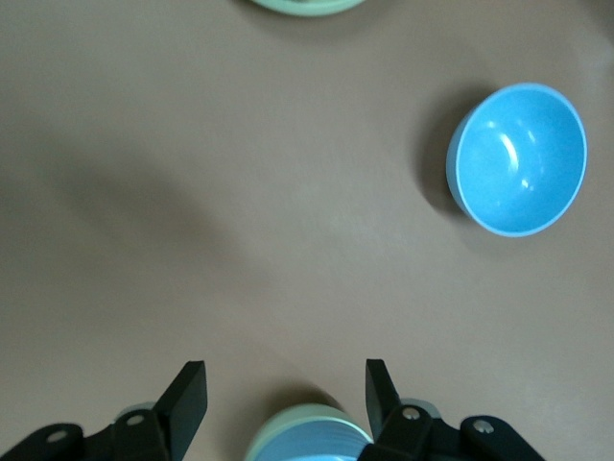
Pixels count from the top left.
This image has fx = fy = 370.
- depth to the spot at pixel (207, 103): 32.8 cm
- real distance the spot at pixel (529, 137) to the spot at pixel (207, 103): 30.7 cm
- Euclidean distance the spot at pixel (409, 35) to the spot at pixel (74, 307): 40.2 cm
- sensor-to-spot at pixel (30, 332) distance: 33.7 cm
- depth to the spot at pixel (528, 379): 44.1 cm
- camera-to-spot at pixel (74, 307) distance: 34.0 cm
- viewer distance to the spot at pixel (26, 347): 33.9 cm
